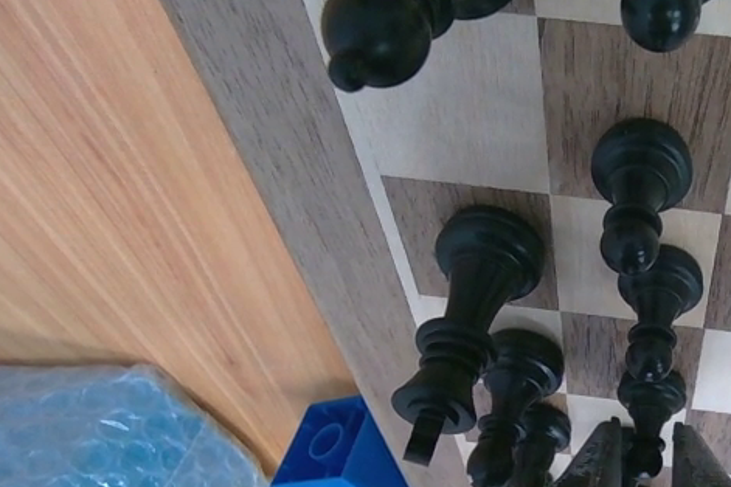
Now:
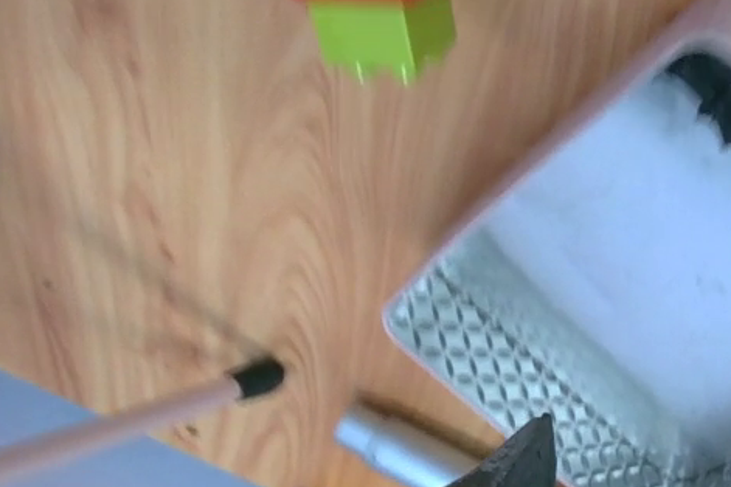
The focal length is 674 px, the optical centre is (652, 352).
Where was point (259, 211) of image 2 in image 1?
out of view
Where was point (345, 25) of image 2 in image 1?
out of view
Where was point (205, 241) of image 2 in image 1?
out of view
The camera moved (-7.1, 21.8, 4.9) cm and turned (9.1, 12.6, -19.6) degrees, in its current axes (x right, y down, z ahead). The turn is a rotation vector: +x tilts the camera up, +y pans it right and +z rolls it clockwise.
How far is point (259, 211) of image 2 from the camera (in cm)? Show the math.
Same point in image 1: out of view, so can't triangulate
Depth ≈ 29.8 cm
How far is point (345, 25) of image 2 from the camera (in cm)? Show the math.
Same point in image 1: out of view, so can't triangulate
Depth ≈ 20.3 cm
